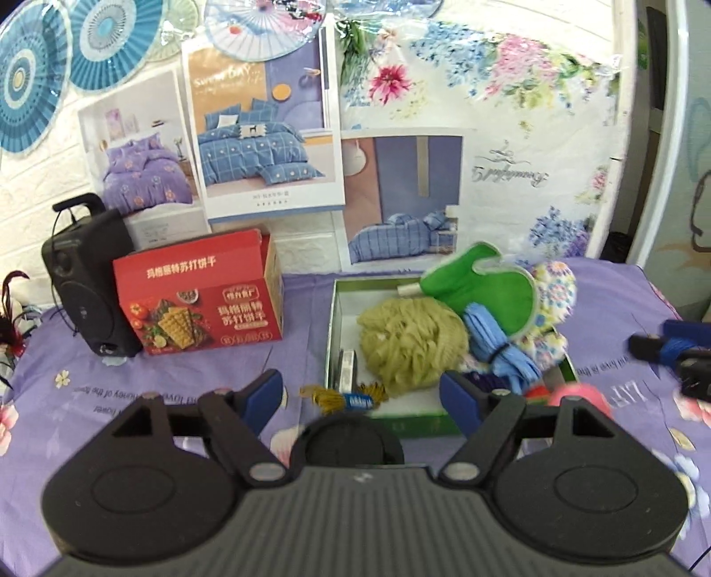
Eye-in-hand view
> i need the depth for pixel (203, 280)
0.386 m.
> What's the camera depth reading for pixel (553, 50)?
0.332 m.
> i need the depth for pixel (417, 104)
0.386 m.
> Find out if pixel (561, 290) is farther than 0.2 m from the camera
(yes/no)
Yes.
> Find the real distance, not the image one, between pixel (553, 50) and pixel (203, 280).
0.598 m.
> Based on this photo, what's the distance between pixel (561, 290) and pixel (450, 81)?
0.310 m.
> how far apart pixel (107, 188) and pixel (110, 159)
0.050 m.
